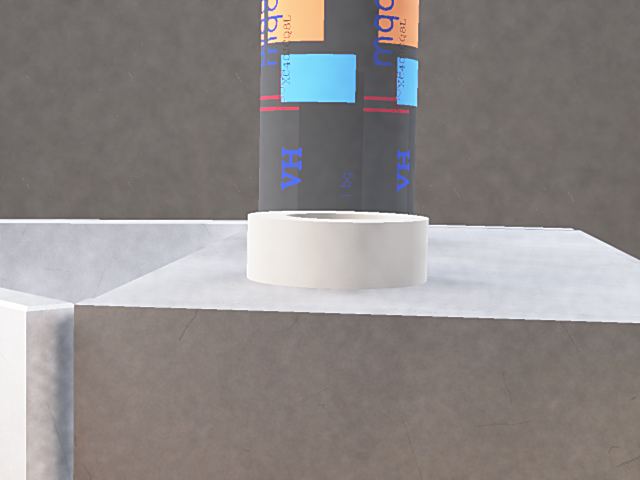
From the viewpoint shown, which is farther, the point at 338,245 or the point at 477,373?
the point at 338,245

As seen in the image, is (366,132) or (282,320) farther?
(366,132)

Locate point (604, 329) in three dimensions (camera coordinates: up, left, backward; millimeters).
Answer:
(-21, -67, -270)

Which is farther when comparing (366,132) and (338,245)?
(366,132)

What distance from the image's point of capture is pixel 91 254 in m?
0.589

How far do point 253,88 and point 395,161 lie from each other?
3062mm

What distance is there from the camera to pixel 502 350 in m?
0.273

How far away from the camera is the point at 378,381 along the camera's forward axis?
0.905 ft

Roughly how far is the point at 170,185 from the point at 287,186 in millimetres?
3113

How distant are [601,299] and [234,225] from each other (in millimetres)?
316

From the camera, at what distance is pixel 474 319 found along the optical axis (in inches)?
10.74

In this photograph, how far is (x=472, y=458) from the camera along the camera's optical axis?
0.275 m

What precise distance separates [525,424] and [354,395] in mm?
41

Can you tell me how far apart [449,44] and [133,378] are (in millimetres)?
3234

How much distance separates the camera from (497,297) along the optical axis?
315mm

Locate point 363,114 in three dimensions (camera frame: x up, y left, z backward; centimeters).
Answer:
(5.1, -1.8, -46.8)

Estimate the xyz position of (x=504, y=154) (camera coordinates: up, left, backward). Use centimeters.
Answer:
(25.5, -55.0, -343.3)

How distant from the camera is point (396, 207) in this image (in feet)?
1.577

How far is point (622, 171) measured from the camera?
3.399m

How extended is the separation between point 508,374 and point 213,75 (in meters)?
3.303

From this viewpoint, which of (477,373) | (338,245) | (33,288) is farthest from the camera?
(33,288)

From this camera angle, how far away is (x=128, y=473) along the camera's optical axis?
0.928 feet

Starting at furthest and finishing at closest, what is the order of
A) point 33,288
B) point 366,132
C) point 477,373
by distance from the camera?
point 33,288 → point 366,132 → point 477,373
